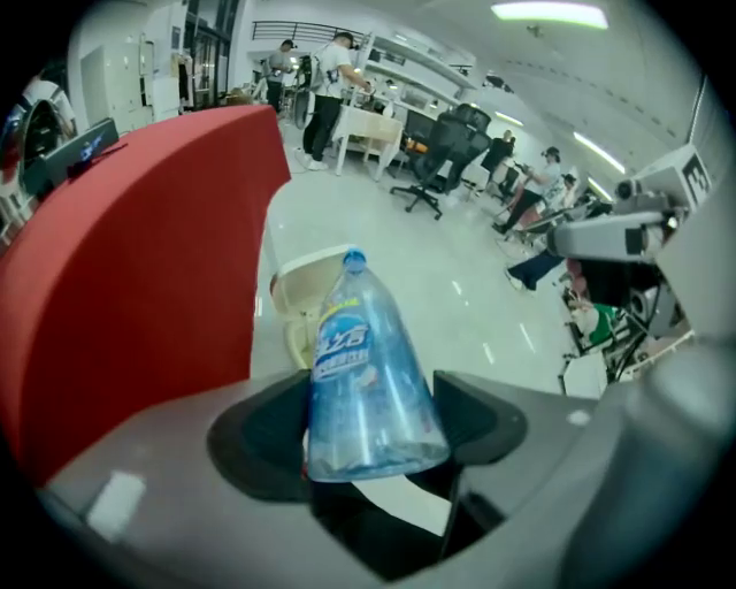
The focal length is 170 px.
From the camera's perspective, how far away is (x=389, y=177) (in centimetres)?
214.2

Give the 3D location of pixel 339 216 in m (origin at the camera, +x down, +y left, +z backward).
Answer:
(-0.575, 0.247, -1.339)

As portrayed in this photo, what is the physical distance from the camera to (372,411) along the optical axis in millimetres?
59

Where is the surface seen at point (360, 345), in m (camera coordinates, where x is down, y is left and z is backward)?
(0.026, 0.004, -0.075)

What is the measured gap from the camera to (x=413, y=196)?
2.005 meters

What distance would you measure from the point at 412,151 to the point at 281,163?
2.267 meters

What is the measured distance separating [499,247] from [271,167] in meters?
2.612

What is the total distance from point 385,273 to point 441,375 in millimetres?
1068

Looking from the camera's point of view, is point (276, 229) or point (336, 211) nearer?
point (276, 229)

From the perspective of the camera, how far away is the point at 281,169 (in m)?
0.466

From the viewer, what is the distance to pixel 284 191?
1.367 meters

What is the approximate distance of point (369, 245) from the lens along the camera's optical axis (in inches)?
48.86

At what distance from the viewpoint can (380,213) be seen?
5.039ft

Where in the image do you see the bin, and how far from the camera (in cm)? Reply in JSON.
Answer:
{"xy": [294, 301], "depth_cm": 37.5}

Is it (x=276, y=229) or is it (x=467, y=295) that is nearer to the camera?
(x=276, y=229)

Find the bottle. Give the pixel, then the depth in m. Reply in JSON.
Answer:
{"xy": [363, 380], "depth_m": 0.063}

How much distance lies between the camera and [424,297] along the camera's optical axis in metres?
1.120

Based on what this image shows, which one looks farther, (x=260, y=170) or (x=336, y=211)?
(x=336, y=211)
